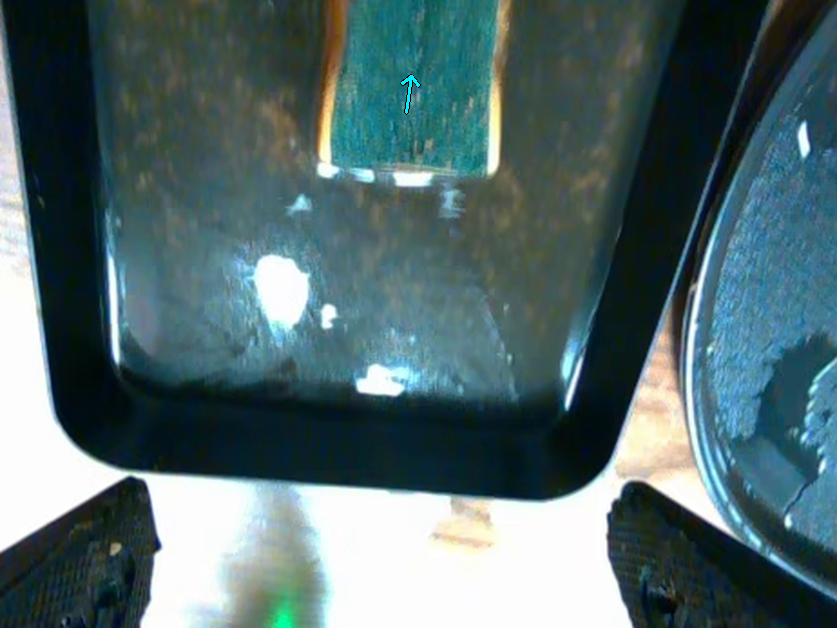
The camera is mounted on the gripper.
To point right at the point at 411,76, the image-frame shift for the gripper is up.
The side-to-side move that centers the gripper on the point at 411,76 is 0.8 cm right.
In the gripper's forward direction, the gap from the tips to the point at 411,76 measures 9.9 cm.
